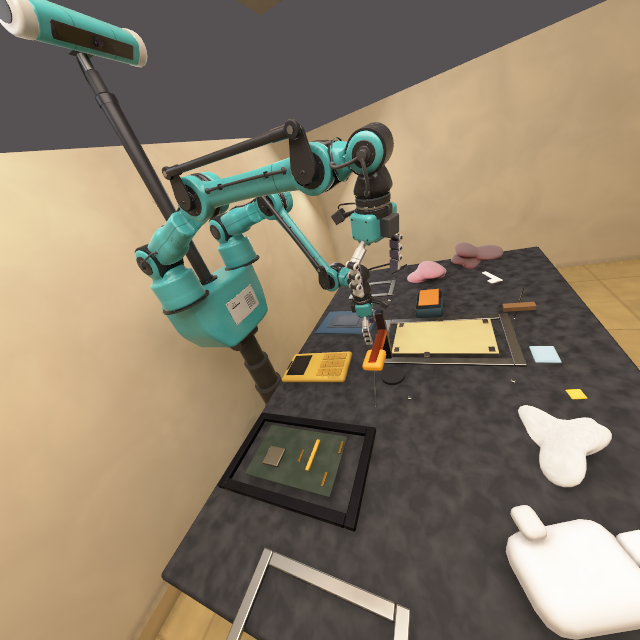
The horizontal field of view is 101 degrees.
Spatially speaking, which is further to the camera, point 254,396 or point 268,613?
point 254,396

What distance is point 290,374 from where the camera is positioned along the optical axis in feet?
3.817

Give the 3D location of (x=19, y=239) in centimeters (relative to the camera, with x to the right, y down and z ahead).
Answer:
(-100.7, -27.0, 87.1)

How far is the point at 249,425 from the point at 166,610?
0.877m

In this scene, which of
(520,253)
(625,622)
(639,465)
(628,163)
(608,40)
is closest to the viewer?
(625,622)

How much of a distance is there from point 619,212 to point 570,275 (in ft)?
1.896

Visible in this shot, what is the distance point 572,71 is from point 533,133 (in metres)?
0.373

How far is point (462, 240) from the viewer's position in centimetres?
272.4

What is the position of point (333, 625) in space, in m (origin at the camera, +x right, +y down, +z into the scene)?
(0.027, 0.602, 0.512)

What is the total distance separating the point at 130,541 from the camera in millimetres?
1110

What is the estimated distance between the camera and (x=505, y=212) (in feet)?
8.084

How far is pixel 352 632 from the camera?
0.497 m

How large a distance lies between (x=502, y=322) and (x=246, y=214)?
110.4cm

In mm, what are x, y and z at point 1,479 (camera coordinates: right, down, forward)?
(-991, 496, 808)

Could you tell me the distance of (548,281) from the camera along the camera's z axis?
1216 millimetres

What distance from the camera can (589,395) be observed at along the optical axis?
2.399ft

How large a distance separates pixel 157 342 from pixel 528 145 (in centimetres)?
309.4

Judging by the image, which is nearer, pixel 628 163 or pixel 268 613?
pixel 268 613

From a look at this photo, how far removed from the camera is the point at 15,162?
873mm

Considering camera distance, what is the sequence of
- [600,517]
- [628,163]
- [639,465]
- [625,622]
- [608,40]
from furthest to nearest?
[628,163], [608,40], [639,465], [600,517], [625,622]

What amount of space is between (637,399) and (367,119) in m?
2.747

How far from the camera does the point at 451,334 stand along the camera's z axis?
1.085 m

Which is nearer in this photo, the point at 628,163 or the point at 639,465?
the point at 639,465
